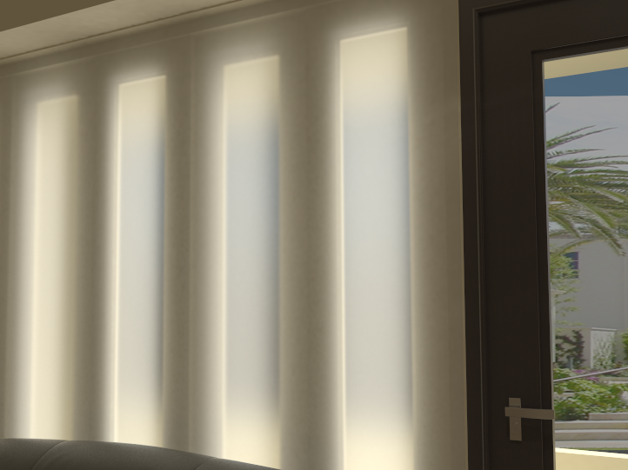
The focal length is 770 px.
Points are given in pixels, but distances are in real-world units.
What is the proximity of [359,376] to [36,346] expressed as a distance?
5.40 feet

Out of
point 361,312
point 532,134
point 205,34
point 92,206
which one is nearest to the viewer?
point 532,134

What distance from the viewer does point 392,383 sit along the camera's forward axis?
101 inches

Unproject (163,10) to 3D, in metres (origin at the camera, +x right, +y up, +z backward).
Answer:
(-0.59, 0.89, -3.08)

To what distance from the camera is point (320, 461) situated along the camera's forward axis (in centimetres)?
269

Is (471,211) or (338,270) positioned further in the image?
(338,270)

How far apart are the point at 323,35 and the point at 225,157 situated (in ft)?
1.97

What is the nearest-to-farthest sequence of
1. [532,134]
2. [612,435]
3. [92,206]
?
[612,435], [532,134], [92,206]

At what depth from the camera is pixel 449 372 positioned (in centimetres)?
246

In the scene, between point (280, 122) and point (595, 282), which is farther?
point (280, 122)

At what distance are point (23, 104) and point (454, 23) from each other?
2146 mm

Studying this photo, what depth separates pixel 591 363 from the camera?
2.30 m

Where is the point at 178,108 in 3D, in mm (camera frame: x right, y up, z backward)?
(-545, 513, -3148)

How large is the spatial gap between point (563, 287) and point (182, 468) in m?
1.40

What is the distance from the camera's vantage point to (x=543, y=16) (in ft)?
7.91

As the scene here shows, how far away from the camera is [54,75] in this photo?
3563 millimetres

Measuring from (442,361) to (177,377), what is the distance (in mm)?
1129

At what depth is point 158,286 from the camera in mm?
3143

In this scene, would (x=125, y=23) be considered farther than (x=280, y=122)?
Yes

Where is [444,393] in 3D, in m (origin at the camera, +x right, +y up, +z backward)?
(0.42, -0.51, -2.46)

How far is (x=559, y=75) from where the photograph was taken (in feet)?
7.89

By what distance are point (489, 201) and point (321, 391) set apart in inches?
34.8

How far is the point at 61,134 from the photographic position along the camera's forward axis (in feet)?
11.5
